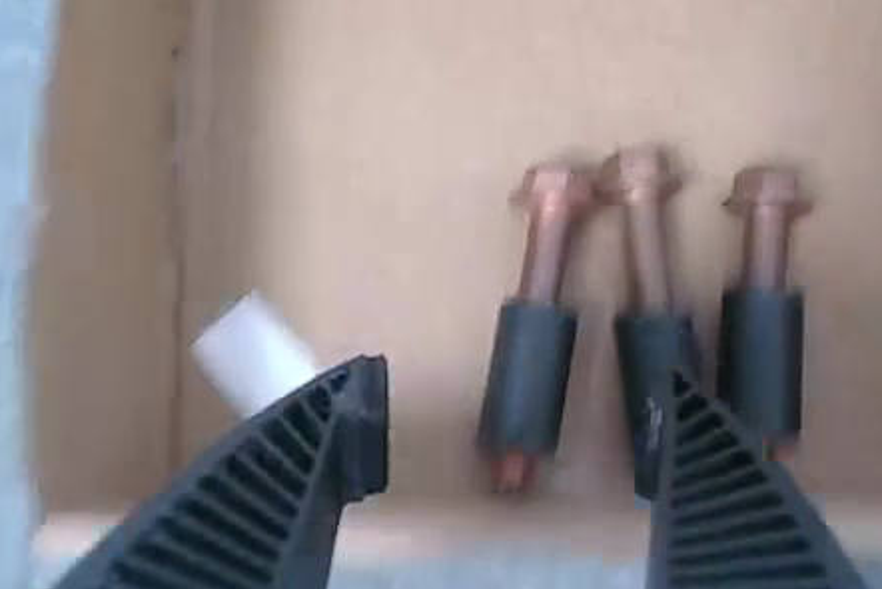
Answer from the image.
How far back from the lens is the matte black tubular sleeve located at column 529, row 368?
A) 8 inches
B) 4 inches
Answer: A)
